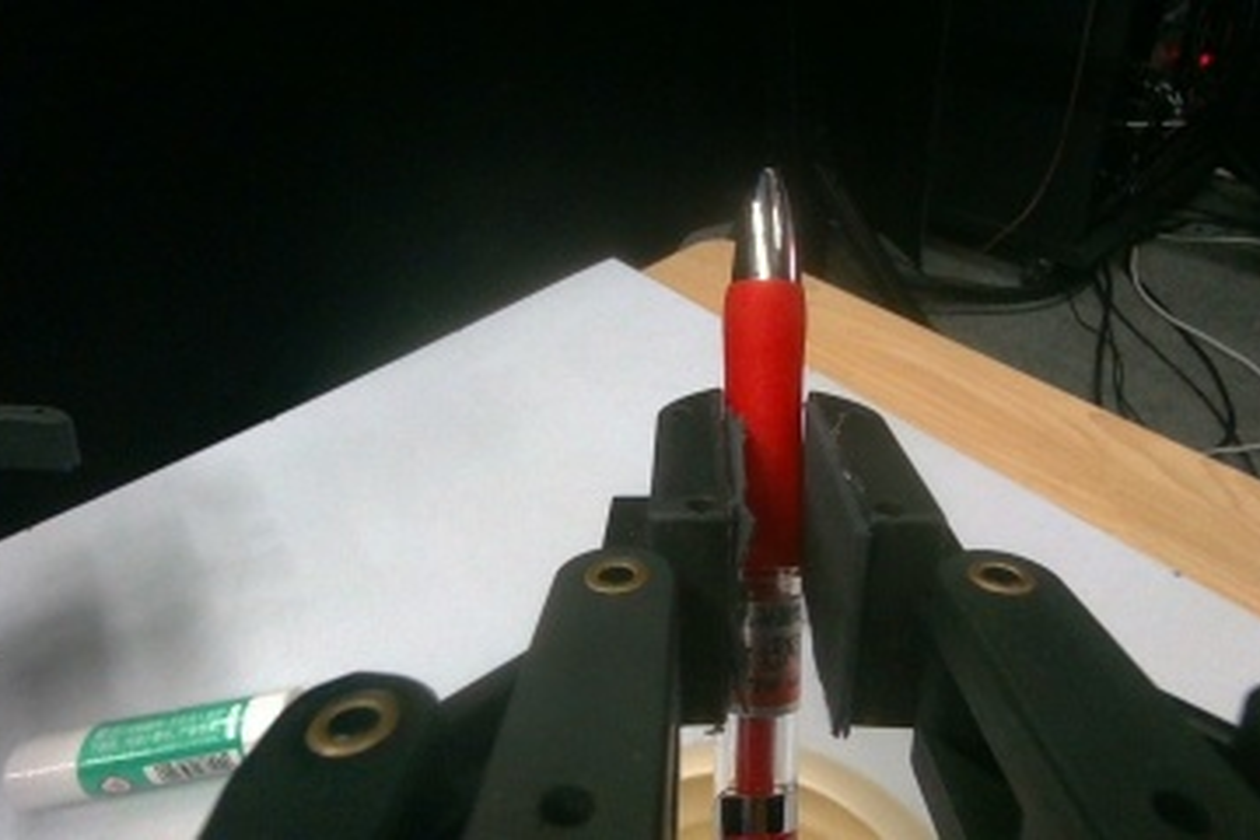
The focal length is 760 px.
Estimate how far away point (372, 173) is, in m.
0.595
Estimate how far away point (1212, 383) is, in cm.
131.2
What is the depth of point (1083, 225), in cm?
142.7
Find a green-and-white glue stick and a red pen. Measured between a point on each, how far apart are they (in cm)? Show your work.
Green-and-white glue stick: pixel (152, 750), depth ≈ 26.4 cm
Red pen: pixel (764, 295), depth ≈ 10.4 cm
Offset across the image ≈ 23.9 cm
Depth offset = 26.4 - 10.4 = 16.0 cm
Distance = √(offset across the image² + depth offset²) = √(23.9² + 16.0²) = 28.8 cm
